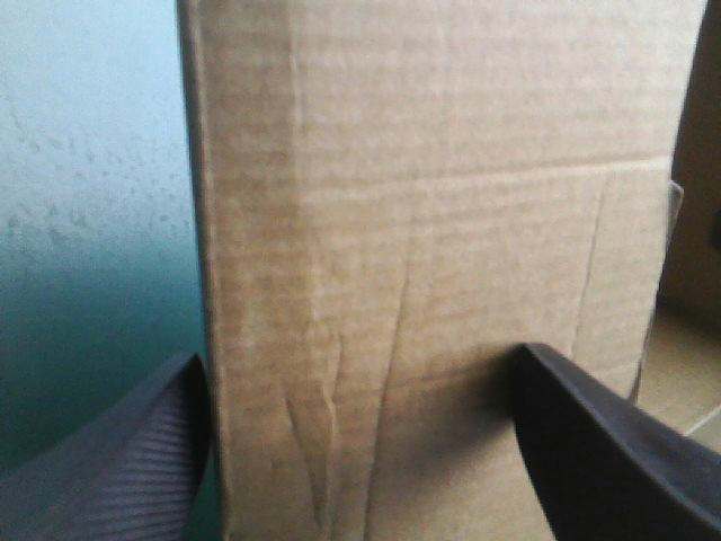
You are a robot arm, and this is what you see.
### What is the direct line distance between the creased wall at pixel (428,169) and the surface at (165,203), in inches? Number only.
11.1

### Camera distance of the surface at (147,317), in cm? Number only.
31.9

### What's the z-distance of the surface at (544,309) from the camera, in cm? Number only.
11.6

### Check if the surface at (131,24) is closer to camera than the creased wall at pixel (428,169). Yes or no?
No.

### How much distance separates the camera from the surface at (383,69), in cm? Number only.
8.6

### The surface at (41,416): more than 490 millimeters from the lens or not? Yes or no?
No.

